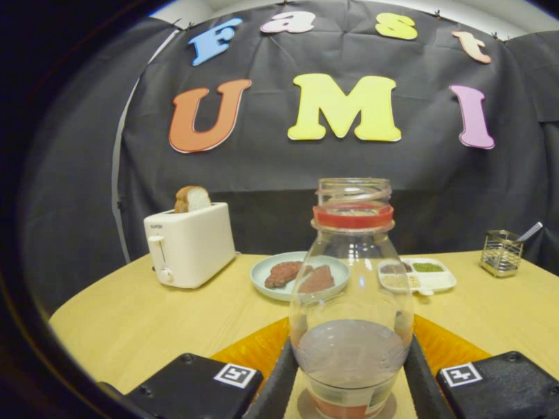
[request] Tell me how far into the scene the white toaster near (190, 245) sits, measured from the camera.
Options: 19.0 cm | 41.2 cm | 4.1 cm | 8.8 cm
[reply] 41.2 cm
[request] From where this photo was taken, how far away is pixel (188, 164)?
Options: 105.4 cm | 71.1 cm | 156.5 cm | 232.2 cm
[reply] 71.1 cm
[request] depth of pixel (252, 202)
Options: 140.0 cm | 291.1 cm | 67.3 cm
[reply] 67.3 cm
